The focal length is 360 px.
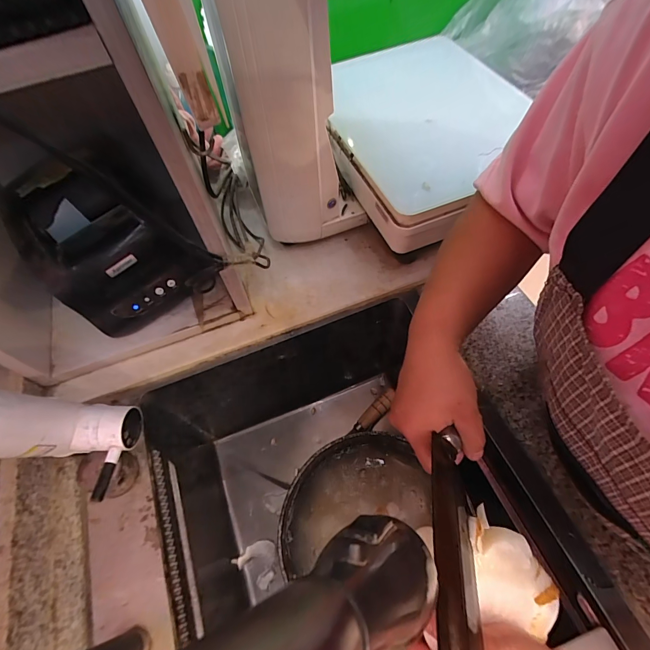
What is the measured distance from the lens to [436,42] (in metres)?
0.630

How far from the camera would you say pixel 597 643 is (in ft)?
1.037

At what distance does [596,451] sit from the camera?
0.240m

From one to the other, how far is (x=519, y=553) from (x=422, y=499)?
19.3 cm

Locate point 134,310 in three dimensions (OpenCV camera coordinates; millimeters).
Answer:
(-222, -17, 416)

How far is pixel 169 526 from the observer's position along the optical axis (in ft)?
1.262

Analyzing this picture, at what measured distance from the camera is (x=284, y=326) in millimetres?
475

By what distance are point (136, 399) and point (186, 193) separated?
27.3 cm

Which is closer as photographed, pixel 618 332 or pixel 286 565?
pixel 618 332

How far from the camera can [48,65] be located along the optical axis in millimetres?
210

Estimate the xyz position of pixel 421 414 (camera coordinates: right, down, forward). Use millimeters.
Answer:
(80, 75, 295)

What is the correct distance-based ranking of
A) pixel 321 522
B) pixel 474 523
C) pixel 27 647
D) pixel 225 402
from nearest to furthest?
pixel 474 523
pixel 27 647
pixel 321 522
pixel 225 402

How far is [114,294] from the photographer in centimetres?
39.2

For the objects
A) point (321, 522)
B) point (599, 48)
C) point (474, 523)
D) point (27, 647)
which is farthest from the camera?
point (321, 522)

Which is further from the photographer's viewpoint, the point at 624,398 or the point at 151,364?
the point at 151,364

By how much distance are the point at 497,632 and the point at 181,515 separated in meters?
0.348

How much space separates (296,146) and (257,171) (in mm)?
57

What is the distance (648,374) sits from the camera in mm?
204

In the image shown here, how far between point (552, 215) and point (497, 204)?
0.159 feet

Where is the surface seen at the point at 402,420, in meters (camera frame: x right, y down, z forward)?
(0.067, 0.083, 0.306)

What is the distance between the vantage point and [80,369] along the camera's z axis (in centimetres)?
44.4

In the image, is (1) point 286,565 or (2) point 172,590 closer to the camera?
(2) point 172,590

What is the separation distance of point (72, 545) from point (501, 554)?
409mm
